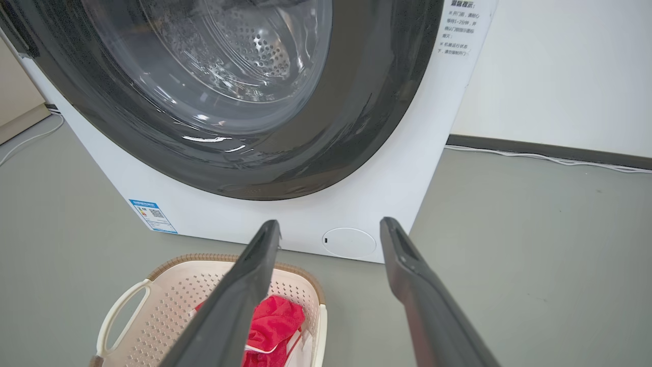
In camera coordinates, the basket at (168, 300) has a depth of 17.3 inches.
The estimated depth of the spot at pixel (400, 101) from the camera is 12.1 inches.
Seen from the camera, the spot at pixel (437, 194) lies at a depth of 31.4 inches.
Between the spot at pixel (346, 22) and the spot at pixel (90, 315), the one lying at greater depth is the spot at pixel (90, 315).
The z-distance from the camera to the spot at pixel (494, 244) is 25.9 inches.
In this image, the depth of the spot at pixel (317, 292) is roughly 15.7 inches.
